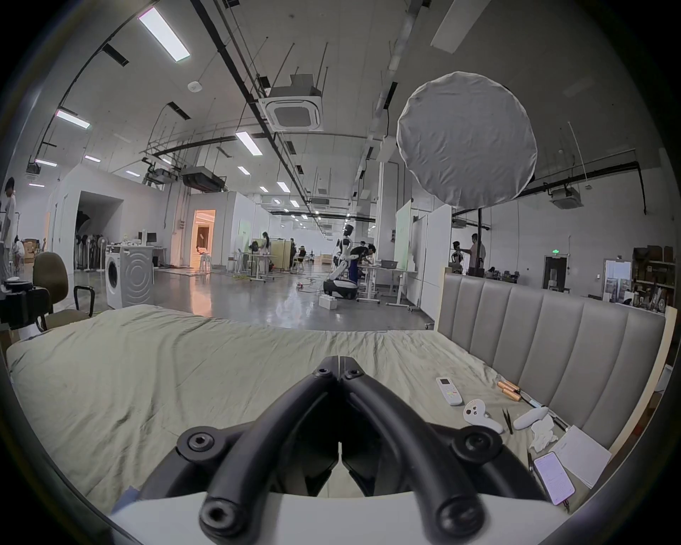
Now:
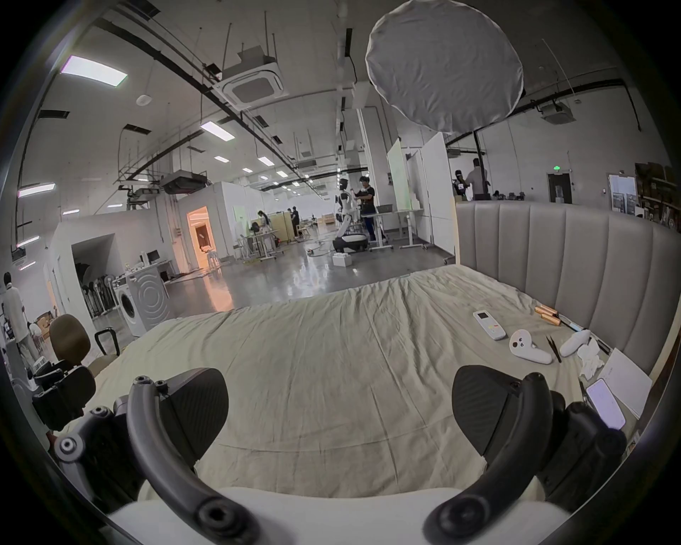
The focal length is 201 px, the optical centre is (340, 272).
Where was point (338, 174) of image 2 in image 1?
[346, 218]
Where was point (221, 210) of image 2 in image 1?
[228, 219]
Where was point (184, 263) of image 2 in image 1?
[177, 257]
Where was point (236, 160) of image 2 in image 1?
[256, 176]
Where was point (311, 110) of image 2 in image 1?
[339, 151]
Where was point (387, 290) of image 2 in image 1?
[361, 341]
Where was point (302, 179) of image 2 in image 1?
[312, 214]
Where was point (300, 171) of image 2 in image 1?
[312, 206]
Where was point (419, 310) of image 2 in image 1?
[385, 365]
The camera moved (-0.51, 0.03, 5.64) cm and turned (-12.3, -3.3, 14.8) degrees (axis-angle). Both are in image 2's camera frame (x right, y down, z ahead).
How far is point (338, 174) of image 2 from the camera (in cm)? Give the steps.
Same point in image 1: (346, 218)
Lens distortion: too large to triangulate
Estimated depth ≈ 671.3 cm
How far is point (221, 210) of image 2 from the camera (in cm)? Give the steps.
Same point in image 1: (228, 219)
Lens distortion: too large to triangulate
Estimated depth ≈ 596.7 cm
